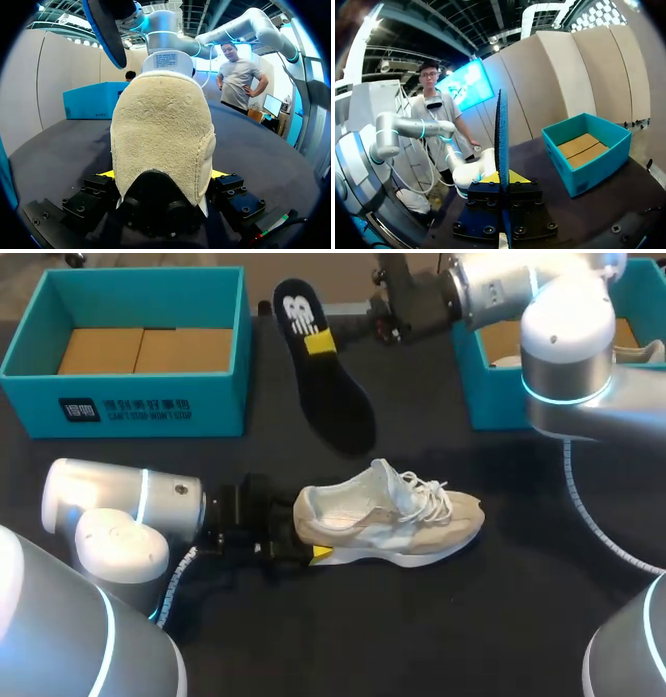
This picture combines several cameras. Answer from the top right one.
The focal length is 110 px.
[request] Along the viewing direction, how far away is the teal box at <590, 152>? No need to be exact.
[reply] 42 cm.
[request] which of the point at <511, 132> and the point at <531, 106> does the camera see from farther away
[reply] The point at <511, 132>, it's more distant.
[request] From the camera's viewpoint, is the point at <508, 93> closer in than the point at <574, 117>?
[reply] No.
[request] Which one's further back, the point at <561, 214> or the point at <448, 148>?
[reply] The point at <448, 148> sits farther back.
